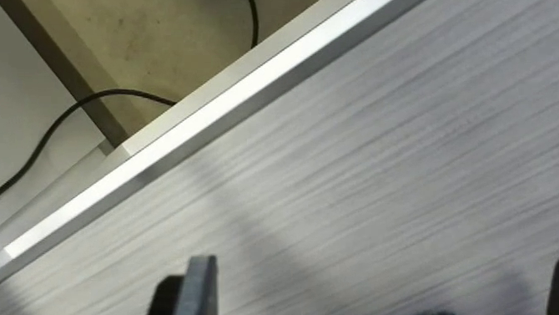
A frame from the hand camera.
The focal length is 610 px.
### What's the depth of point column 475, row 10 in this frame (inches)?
6.0 in.

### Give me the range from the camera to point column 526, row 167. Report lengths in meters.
0.163 m.

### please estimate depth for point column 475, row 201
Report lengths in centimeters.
16.9 cm.

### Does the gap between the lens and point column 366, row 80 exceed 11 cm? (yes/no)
Yes.

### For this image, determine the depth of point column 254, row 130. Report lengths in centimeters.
17.2 cm.

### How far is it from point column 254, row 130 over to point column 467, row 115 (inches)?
2.2 in.

